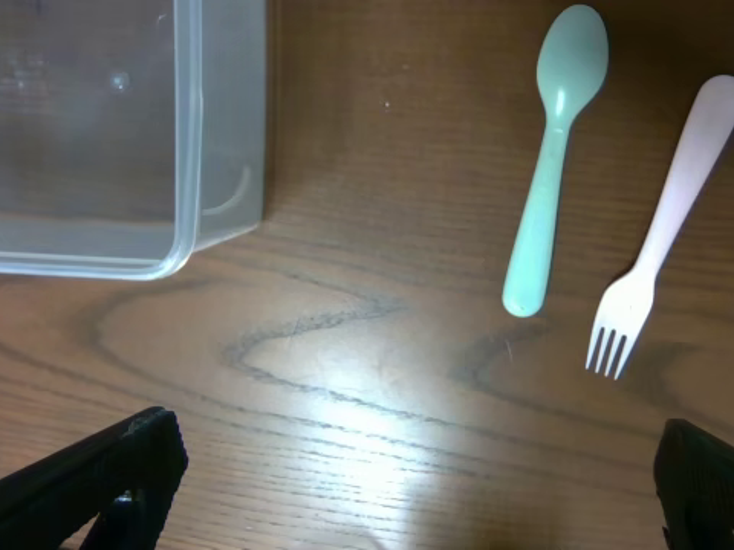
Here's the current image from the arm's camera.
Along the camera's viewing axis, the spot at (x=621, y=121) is 24 cm out.
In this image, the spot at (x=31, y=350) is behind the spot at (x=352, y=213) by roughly 6 cm.
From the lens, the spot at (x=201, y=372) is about 31 cm away.
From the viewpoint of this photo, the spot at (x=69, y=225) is 31 cm away.
